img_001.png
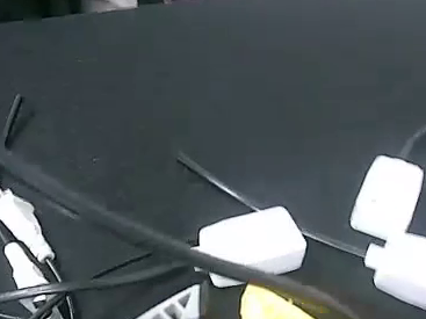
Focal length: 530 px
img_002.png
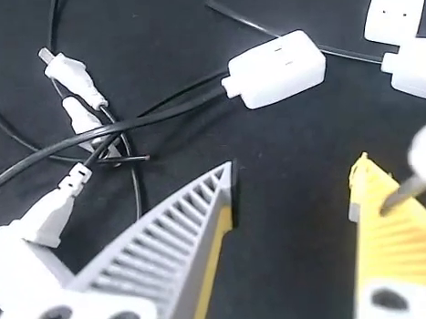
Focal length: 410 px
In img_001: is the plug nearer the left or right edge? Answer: left
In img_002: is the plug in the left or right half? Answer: right
